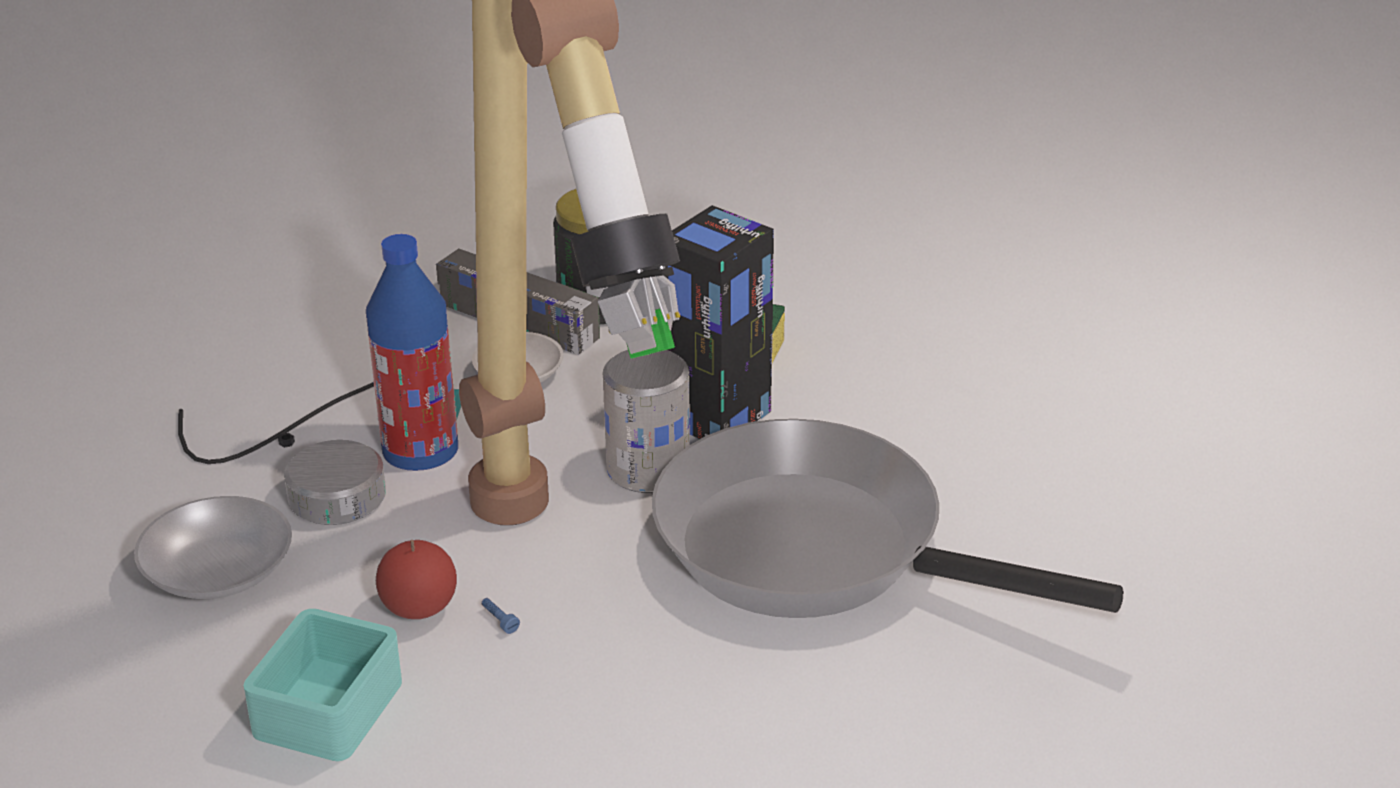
From the viewpoint of this photo, the can @ (335, 482) is 176 cm away.
The camera is separated from pixel (1163, 467) by 183 cm.
By my estimate, the bowl @ (213, 546) is 174 cm from the camera.
The camera depth at the box @ (724, 318) is 178 cm.
